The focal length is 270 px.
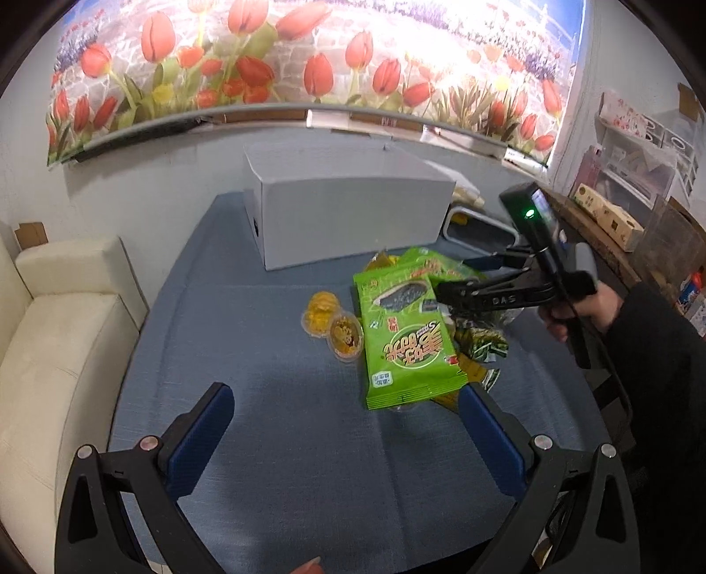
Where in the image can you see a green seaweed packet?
[404,349]

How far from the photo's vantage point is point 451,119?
0.515m

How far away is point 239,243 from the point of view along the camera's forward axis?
37.1 cm

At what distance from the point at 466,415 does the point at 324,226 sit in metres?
0.278

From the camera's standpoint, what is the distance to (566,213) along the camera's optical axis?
0.511 m

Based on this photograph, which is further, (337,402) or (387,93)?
(387,93)

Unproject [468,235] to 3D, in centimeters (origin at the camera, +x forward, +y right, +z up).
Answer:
(43.7, 21.3, 12.5)

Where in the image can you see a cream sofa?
[53, 336]

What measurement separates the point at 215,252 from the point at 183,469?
0.343 meters

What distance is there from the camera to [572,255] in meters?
0.194

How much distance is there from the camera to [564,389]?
257mm

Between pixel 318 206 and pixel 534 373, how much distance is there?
33.4 centimetres

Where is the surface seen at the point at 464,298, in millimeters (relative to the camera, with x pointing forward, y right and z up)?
(260, 119, 7)

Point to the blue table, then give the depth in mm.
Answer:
[287,433], 200 mm

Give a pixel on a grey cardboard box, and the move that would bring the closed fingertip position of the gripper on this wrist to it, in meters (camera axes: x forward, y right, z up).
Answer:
(349, 208), offset (0.189, 0.001, 0.154)

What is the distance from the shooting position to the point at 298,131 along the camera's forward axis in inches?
19.72

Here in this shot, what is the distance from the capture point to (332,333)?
261mm

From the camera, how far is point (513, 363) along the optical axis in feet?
0.918

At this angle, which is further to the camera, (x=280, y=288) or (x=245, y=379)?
(x=280, y=288)

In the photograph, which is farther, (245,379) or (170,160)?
(170,160)
